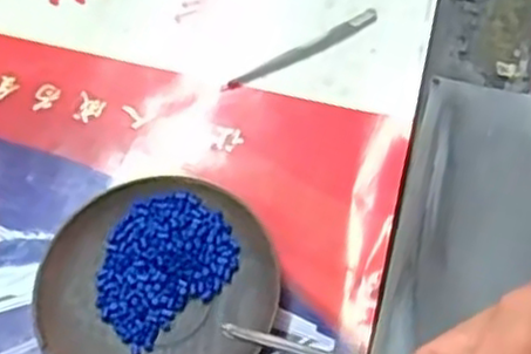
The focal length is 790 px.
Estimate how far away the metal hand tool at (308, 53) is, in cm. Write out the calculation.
Edges: (223, 91), (376, 14)
True size parallel to the image plane ≈ 10.3 cm
Size in pixels = √((376 − 223)² + (91 − 14)²) = 171 px
Depth = focal length × true size / size in pixels = 790 × 10.3 / 171 = 47.6 cm
